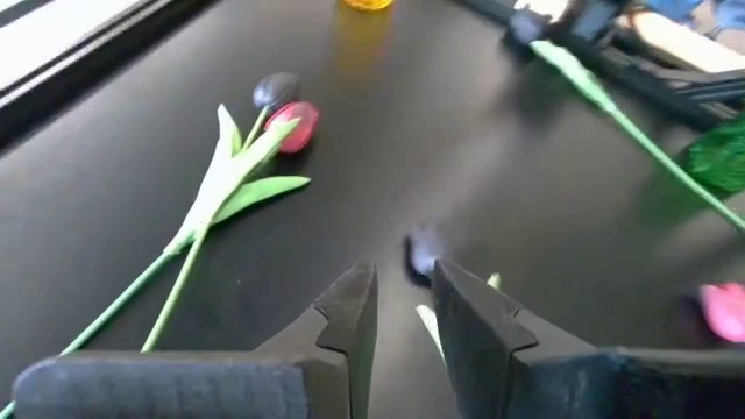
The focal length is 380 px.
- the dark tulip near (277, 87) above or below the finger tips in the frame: above
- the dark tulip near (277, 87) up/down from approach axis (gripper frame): 5 cm up
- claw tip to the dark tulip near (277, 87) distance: 26 cm
